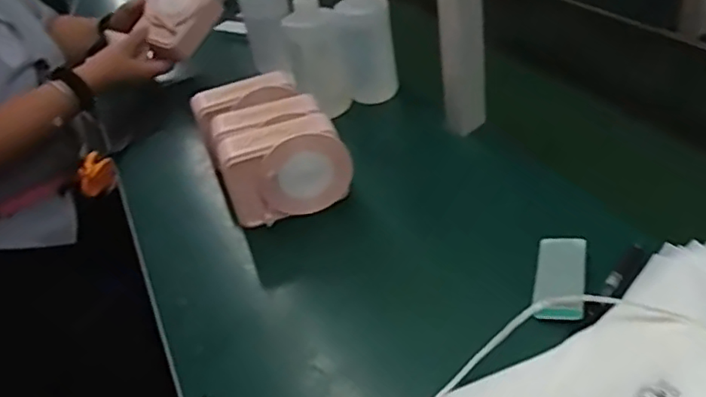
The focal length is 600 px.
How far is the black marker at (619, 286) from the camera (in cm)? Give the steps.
Opposite edges: (641, 246), (589, 319)
True span parallel to the image plane ~ 8.0 cm
Span in the image = sqrt((641 - 589)**2 + (319 - 246)**2) = 90 px
Distance from the camera = focal length * true span / span in the image = 600 * 8.0 / 90 = 53.3 cm
